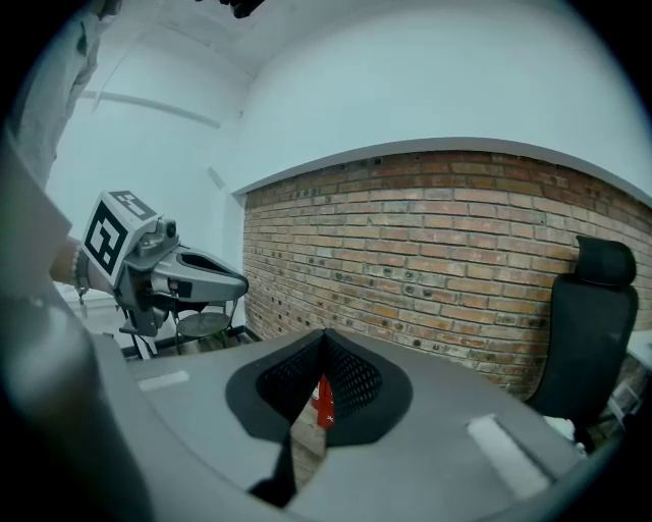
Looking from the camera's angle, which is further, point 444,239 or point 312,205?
point 312,205

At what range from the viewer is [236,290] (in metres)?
0.160

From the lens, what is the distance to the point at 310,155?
0.696m

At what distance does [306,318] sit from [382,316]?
19.78 inches

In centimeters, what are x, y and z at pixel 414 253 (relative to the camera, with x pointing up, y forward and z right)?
(0.8, 59.2, 37.1)

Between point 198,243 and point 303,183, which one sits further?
point 198,243

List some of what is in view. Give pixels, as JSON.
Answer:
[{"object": "box", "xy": [324, 400]}]

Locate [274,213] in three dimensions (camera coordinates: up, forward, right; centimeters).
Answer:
(31.3, 109.7, -38.2)

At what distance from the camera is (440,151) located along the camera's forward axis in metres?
0.485

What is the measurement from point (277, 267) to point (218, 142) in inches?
53.10

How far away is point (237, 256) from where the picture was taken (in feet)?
4.525

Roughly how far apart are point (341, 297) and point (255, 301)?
3.052 ft

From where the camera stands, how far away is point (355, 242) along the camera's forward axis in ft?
2.448

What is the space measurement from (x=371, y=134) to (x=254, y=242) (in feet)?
3.853

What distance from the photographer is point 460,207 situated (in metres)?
0.473

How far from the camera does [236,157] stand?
1180 mm

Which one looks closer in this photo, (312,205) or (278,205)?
(312,205)

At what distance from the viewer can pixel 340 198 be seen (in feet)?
2.552
